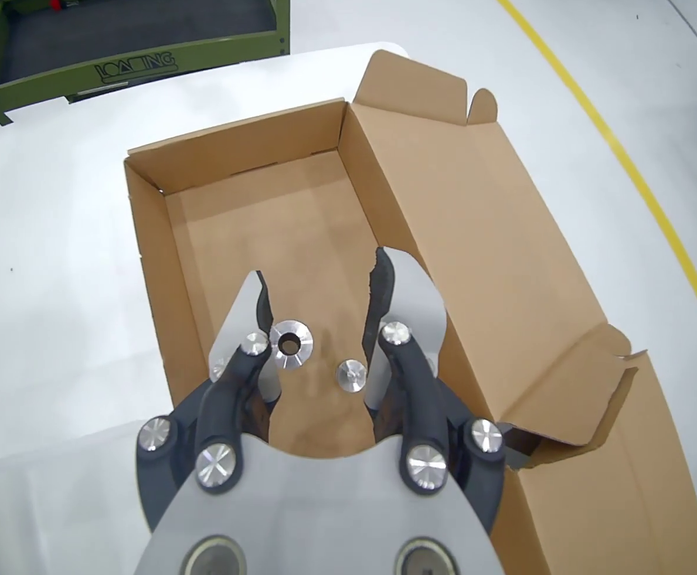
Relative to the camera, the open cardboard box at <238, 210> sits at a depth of 296mm.
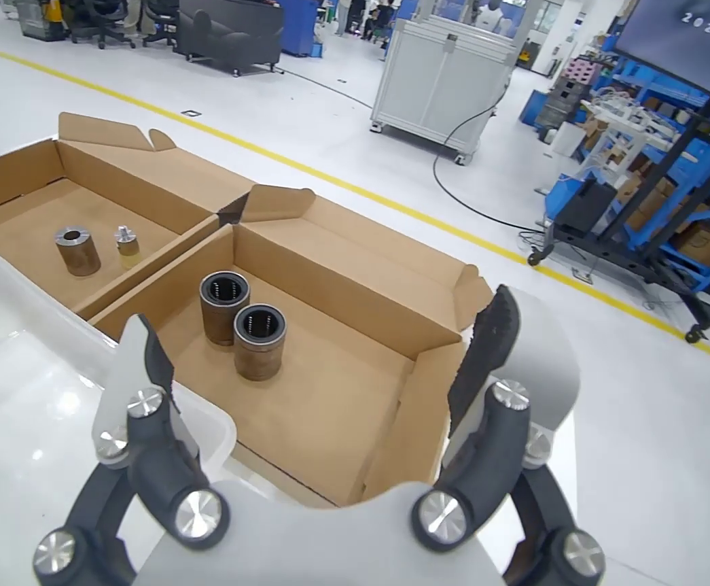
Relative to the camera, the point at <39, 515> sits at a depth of 227mm.
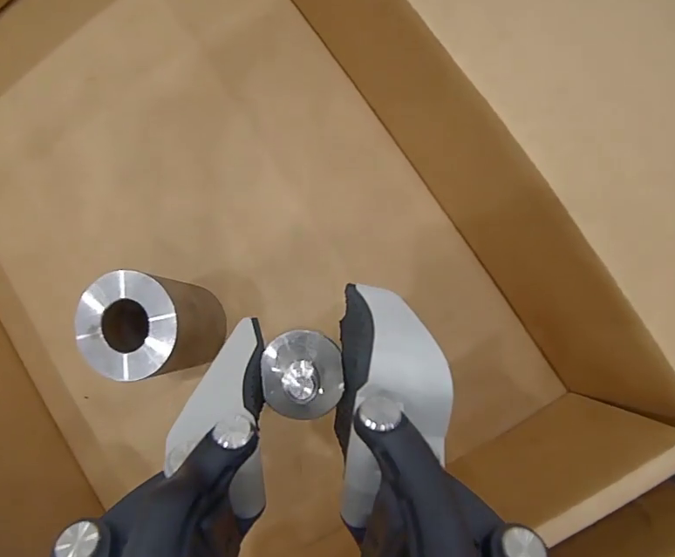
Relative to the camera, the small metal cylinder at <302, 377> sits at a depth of 108mm.
